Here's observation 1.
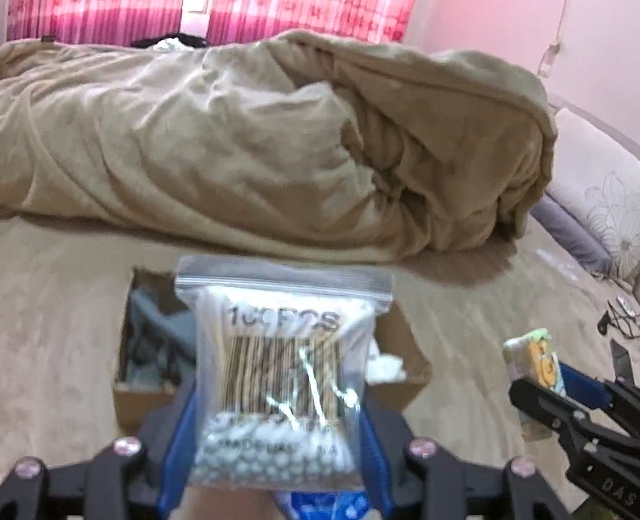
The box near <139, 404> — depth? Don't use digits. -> twenty centimetres
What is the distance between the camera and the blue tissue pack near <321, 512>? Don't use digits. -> twenty-one centimetres
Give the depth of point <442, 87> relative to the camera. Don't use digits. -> thirty-nine centimetres
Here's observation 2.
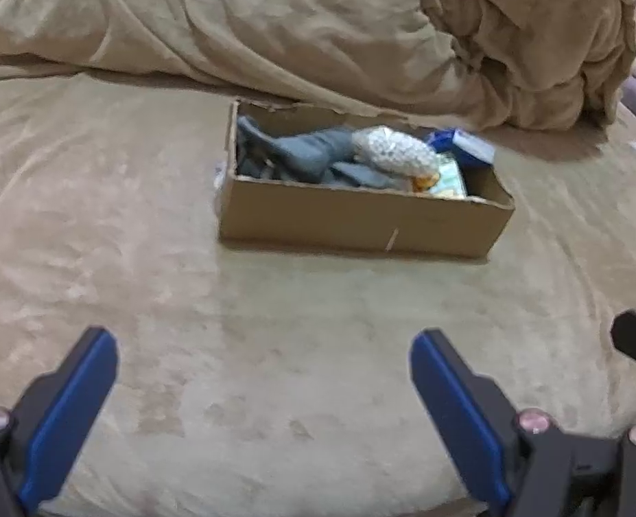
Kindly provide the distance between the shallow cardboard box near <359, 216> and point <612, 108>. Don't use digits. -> seventy-three centimetres
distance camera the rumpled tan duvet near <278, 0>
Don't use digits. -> forty-five centimetres
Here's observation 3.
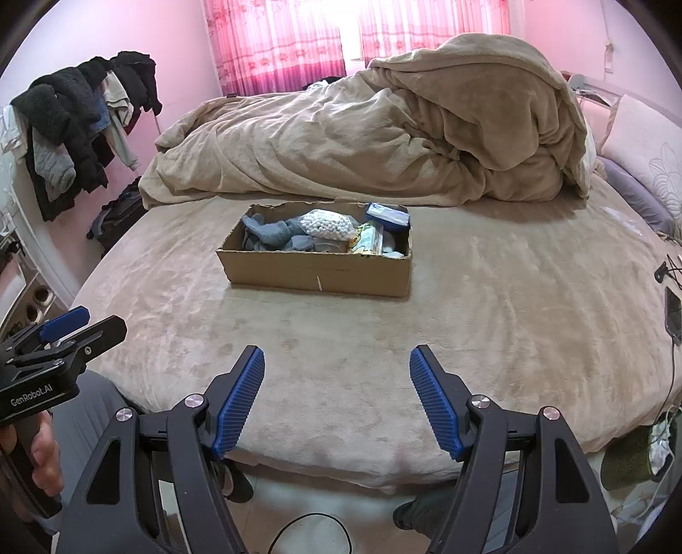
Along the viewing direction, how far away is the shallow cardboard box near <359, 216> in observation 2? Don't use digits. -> thirty-three centimetres
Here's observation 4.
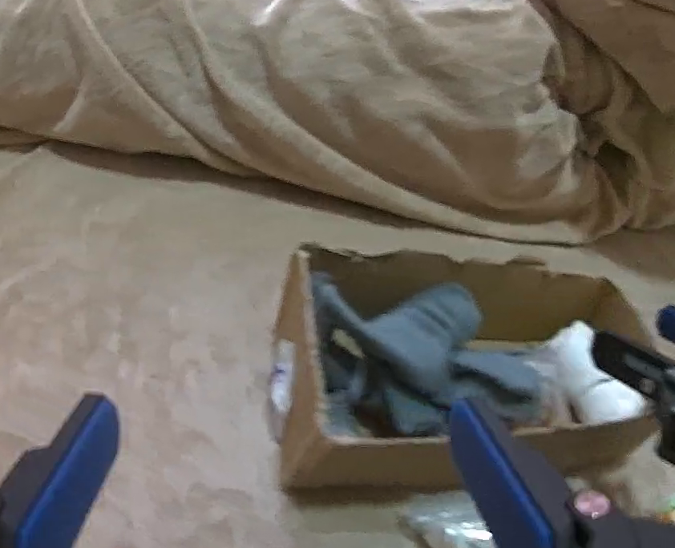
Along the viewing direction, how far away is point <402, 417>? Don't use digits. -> twenty-four centimetres
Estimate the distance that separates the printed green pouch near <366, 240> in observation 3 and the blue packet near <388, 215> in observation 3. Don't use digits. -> four centimetres
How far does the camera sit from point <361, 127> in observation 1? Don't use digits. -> forty-eight centimetres
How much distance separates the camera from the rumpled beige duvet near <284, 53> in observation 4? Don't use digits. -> thirty-seven centimetres
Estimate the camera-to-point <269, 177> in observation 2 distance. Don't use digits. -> thirty-five centimetres
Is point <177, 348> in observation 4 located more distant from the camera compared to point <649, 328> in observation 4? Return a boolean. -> false
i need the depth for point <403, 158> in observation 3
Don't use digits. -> forty-five centimetres
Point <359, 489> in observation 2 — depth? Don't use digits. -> twenty-five centimetres
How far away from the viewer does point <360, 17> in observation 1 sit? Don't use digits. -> two hundred thirty-one centimetres
